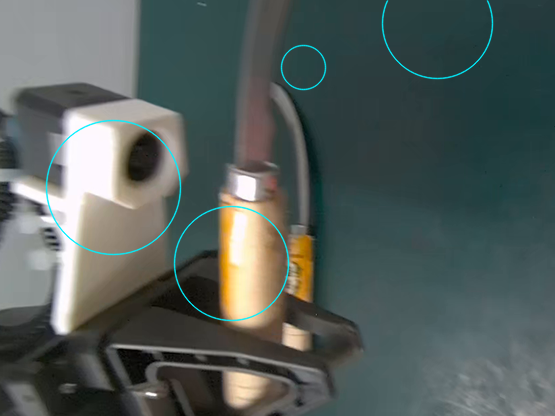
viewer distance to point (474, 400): 29.2 cm
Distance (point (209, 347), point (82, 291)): 5.1 cm
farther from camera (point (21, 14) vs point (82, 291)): Point (21, 14)
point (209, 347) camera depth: 17.1 cm
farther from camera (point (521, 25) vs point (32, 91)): Point (521, 25)
